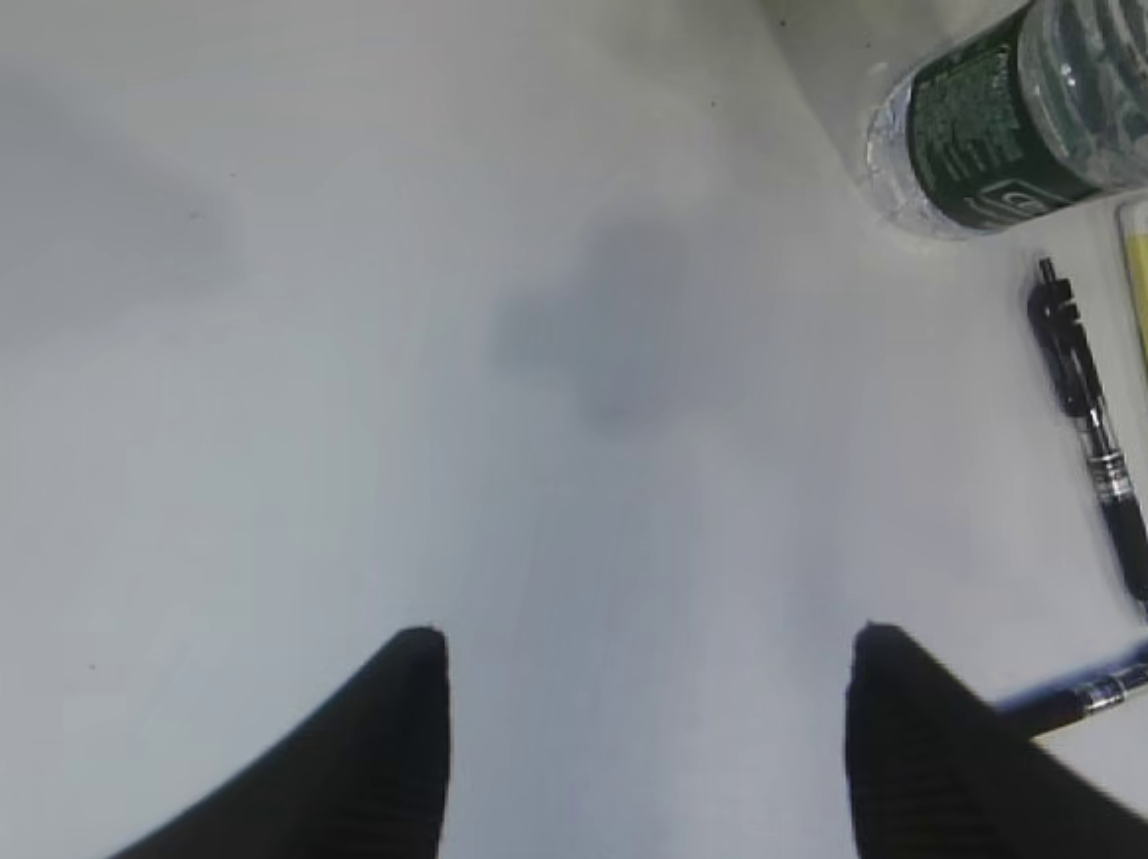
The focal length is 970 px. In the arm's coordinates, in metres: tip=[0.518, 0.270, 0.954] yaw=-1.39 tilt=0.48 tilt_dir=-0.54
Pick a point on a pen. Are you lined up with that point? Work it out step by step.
Pen: pixel (1097, 465)
Going straight down, the gripper lands at: (448, 541)
Offset right in the picture: about 0.233 m
Offset up in the picture: about 0.022 m
Picture right, in the arm's axes = (cos(yaw), sin(yaw)) = (cos(-1.39), sin(-1.39)) = (0.180, -0.984)
Picture up, in the arm's axes = (-sin(yaw), cos(yaw)) = (0.984, 0.180)
Move = offset right * picture right + offset up * picture up = 0.233 * (0.180, -0.984) + 0.022 * (0.984, 0.180) = (0.064, -0.225) m
New position = tip + move = (0.518, 0.270) + (0.064, -0.225) = (0.582, 0.045) m
Distance to move = sqrt(0.064^2 + (-0.225)^2) = 0.234 m
Lined up (within 0.02 m)? 0.234 >= 0.02, so no
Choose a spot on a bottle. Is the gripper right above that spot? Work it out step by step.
Bottle: pixel (1026, 117)
Going straight down, the gripper lands at: (448, 541)
Offset right in the picture: about 0.137 m
Offset up in the picture: about 0.116 m
Picture right, in the arm's axes = (cos(yaw), sin(yaw)) = (cos(-1.39), sin(-1.39)) = (0.180, -0.984)
Picture up, in the arm's axes = (-sin(yaw), cos(yaw)) = (0.984, 0.180)
Move = offset right * picture right + offset up * picture up = 0.137 * (0.180, -0.984) + 0.116 * (0.984, 0.180) = (0.139, -0.114) m
New position = tip + move = (0.518, 0.270) + (0.139, -0.114) = (0.657, 0.156) m
Distance to move = sqrt(0.139^2 + (-0.114)^2) = 0.180 m
Lined up (within 0.02 m)? 0.180 >= 0.02, so no
